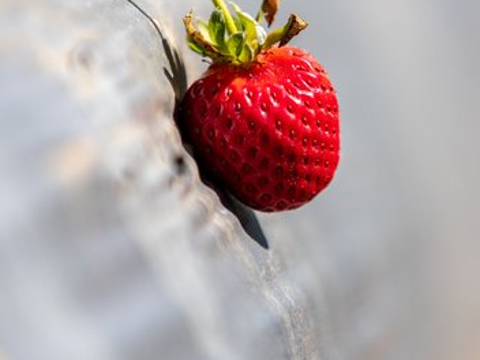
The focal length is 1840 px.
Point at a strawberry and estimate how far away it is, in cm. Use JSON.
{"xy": [262, 113], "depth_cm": 36.1}
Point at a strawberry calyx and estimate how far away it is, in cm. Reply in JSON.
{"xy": [240, 32], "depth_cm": 36.1}
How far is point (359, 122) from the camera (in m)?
0.453
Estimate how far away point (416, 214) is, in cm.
46.6
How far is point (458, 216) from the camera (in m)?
0.491
